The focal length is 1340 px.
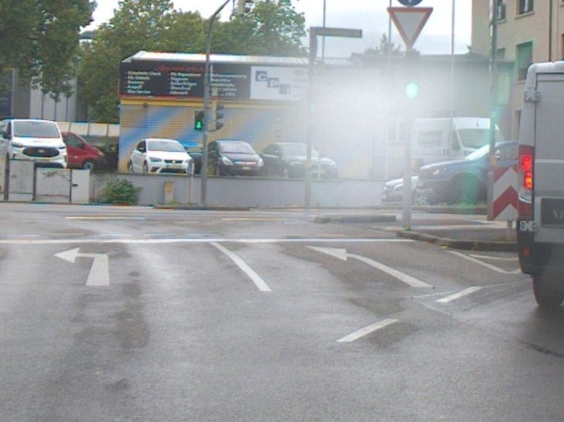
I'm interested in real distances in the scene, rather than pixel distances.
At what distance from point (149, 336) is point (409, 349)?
186cm

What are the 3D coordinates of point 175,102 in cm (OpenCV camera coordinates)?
(-510, -496, 6399)

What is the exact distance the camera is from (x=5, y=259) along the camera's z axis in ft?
50.9

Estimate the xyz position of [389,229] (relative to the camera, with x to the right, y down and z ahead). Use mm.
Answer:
(1808, 292, 22651)

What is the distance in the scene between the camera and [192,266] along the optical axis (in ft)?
49.8

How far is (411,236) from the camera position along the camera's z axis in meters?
20.4

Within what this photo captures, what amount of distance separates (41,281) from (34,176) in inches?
1255

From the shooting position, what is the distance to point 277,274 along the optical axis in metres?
14.2

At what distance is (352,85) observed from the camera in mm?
64214

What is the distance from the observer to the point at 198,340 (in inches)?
382

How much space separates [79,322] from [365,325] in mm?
2210

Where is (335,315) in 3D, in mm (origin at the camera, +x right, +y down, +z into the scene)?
(450, 825, 11228)

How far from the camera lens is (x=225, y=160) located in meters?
47.6

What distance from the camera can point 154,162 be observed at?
156 ft

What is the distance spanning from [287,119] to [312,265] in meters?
48.9

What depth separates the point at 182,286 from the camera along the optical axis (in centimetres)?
1323
